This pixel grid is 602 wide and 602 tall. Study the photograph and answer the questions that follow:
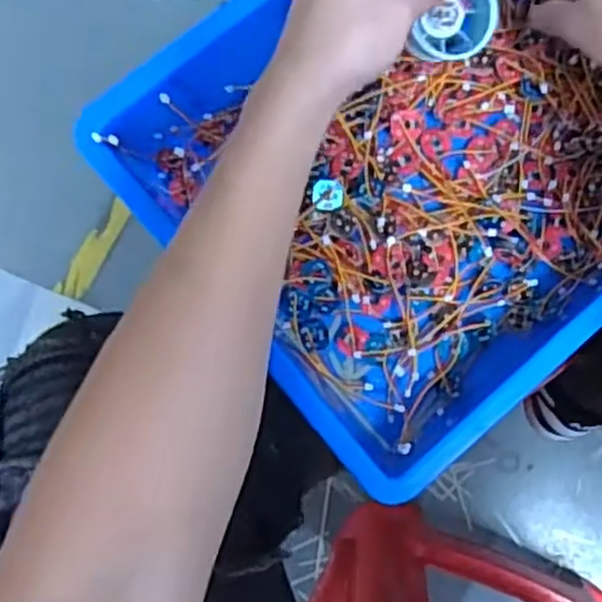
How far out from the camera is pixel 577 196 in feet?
1.54

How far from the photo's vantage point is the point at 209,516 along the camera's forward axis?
0.29m

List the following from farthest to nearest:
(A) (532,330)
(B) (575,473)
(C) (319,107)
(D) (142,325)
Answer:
(B) (575,473), (A) (532,330), (C) (319,107), (D) (142,325)

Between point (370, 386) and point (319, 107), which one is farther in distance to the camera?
point (370, 386)

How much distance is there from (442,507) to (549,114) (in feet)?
1.86

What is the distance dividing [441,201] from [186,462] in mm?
275

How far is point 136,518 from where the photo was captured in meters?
0.26

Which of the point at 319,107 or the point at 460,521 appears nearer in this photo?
the point at 319,107

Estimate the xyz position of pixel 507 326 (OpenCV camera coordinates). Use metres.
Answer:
(0.136, 0.017, 0.474)

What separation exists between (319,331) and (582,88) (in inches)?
9.32

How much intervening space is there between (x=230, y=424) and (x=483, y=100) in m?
0.30

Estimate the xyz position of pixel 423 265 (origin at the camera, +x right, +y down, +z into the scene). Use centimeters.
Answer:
(8.1, -2.3, 48.4)

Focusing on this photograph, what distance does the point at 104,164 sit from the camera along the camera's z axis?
450mm

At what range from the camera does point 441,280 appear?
18.94 inches

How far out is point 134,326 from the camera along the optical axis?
0.986ft

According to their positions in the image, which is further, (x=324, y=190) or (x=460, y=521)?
(x=460, y=521)

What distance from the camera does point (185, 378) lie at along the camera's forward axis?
0.28 m

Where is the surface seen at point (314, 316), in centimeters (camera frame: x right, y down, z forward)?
(1.0, 1.0, 49.5)

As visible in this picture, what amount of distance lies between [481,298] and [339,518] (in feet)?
1.77

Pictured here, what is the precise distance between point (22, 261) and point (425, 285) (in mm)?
783

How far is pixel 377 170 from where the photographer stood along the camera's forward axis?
0.49m

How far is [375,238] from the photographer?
48.9cm

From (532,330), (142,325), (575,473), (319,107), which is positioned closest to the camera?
(142,325)
